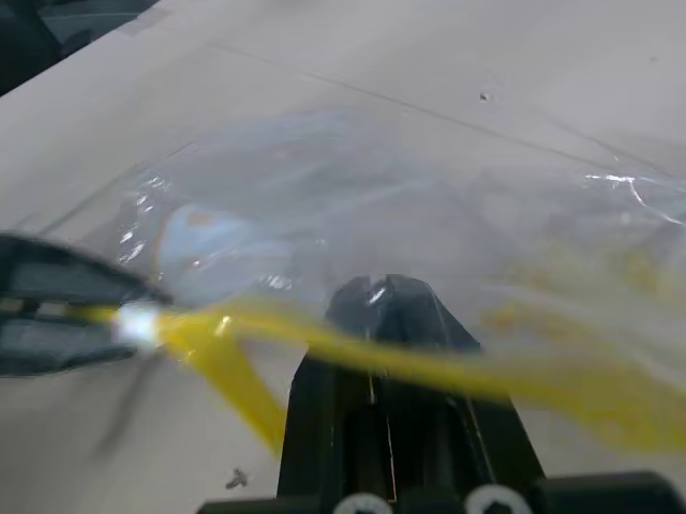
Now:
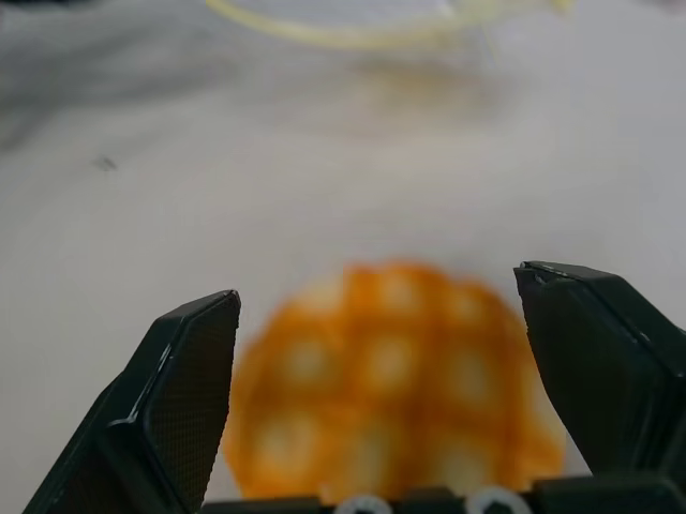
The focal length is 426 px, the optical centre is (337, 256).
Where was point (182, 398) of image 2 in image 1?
on the gripper
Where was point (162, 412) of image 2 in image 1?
on the gripper
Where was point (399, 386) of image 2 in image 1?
out of view
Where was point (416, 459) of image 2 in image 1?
out of view
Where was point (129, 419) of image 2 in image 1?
on the gripper
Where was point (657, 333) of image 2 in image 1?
on the gripper
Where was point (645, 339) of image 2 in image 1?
on the gripper
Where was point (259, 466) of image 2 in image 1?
out of view
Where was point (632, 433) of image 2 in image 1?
on the gripper
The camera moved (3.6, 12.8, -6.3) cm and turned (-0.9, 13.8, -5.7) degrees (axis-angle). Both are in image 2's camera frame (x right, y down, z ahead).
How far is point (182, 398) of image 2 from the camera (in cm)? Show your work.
In image 1: it moves with the camera, so can't triangulate
Estimated depth ≈ 7.0 cm
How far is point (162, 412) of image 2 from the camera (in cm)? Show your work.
In image 1: it moves with the camera, so can't triangulate
Estimated depth ≈ 6.3 cm
